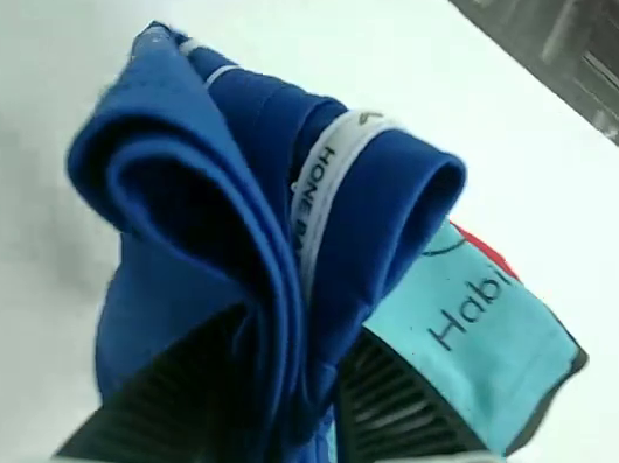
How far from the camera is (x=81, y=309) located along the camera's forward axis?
0.929 ft

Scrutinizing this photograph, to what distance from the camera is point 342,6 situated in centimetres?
35.2

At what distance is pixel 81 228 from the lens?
28.7 centimetres

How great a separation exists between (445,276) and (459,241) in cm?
2.1

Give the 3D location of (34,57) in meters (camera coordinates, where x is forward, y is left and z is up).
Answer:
(0.287, 0.148, 0.094)

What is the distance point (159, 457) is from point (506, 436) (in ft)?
0.826

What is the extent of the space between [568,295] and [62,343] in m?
0.345

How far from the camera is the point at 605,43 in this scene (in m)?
1.395

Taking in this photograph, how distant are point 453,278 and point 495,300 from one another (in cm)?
2.7

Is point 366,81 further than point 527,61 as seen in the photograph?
No

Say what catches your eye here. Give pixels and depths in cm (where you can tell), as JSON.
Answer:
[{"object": "turquoise shirt", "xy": [475, 324], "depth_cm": 29.0}, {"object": "bunched blue shirt", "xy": [241, 232]}]

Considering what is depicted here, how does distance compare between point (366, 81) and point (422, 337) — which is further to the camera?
point (366, 81)

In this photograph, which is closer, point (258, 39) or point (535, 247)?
point (258, 39)

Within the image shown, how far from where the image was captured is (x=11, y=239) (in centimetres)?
27.6

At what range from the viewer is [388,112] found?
1.172 feet

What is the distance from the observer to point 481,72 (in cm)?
38.6

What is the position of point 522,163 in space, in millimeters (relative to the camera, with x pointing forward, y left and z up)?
(391, -158, 50)

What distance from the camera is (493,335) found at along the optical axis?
291mm
